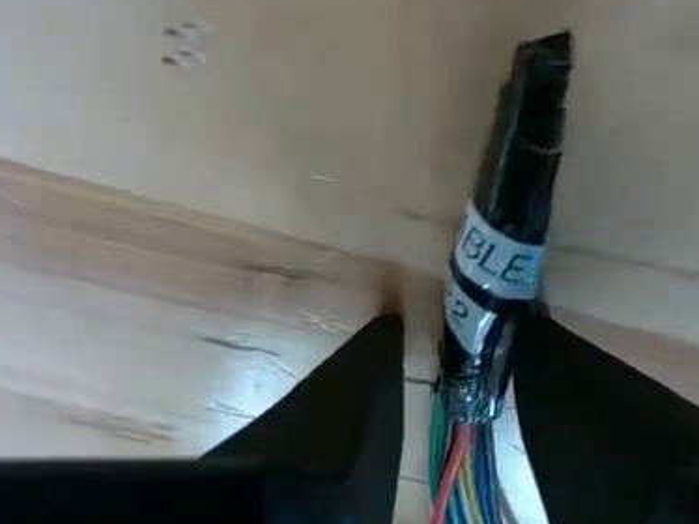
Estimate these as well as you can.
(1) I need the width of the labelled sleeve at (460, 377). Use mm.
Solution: About 12mm.
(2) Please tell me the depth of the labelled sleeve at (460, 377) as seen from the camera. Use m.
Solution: It's roughly 0.10m from the lens.
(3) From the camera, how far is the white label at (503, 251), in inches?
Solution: I'd estimate 3in.
